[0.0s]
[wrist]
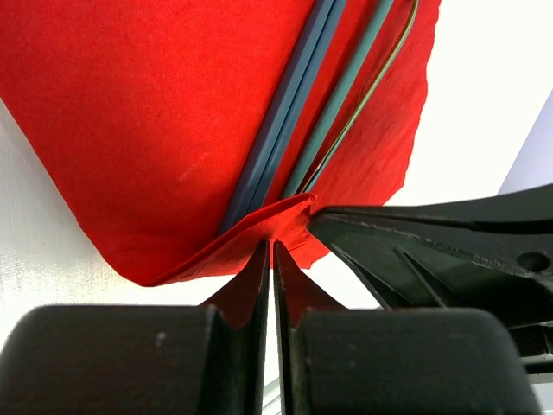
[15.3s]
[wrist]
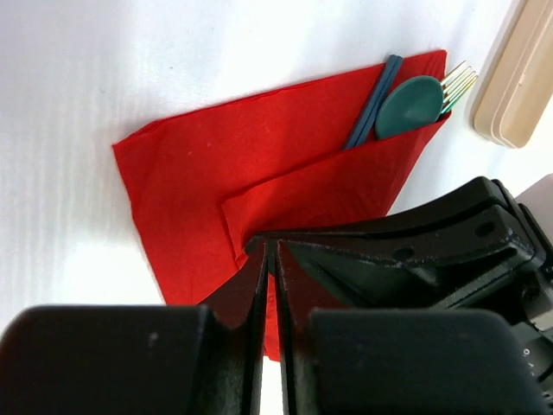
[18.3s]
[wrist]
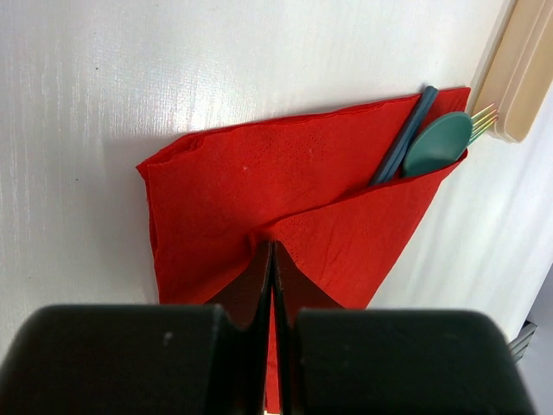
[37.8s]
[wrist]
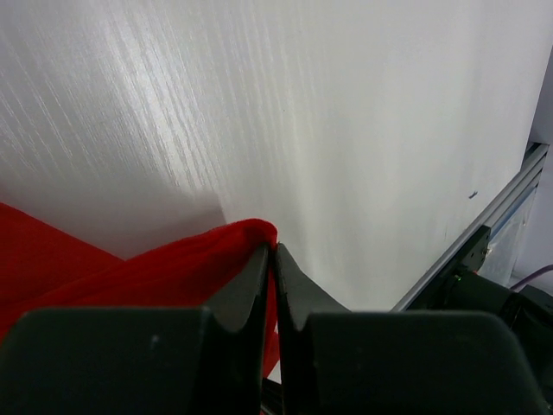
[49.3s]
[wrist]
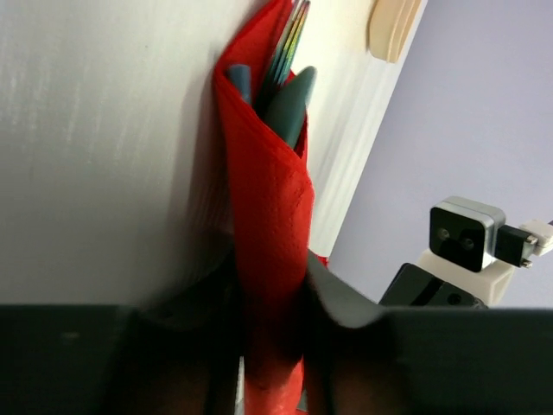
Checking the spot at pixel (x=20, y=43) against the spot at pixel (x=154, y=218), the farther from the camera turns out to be the spot at pixel (x=154, y=218).
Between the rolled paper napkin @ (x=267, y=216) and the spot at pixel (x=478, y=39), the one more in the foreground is the rolled paper napkin @ (x=267, y=216).
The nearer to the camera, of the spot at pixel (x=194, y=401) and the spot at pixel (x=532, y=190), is the spot at pixel (x=194, y=401).
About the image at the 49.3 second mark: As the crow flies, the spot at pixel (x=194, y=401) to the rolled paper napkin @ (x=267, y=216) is 4.5 centimetres.
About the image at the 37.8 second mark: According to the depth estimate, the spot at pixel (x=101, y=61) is 10.4 centimetres from the camera.
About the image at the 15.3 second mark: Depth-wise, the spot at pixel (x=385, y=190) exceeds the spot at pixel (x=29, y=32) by 9.9 centimetres.
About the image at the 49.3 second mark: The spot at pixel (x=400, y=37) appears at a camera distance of 22.7 centimetres.
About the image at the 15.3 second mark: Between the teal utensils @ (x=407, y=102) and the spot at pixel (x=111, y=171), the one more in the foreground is the spot at pixel (x=111, y=171).
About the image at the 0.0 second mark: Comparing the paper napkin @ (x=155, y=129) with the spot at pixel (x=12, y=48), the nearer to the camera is the spot at pixel (x=12, y=48).
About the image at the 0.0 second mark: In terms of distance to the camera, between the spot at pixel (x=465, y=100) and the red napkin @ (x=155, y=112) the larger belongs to the spot at pixel (x=465, y=100).
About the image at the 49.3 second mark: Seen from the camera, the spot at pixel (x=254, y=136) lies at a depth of 8.3 centimetres.
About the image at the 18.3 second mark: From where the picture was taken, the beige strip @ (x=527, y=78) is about 20.0 centimetres away.
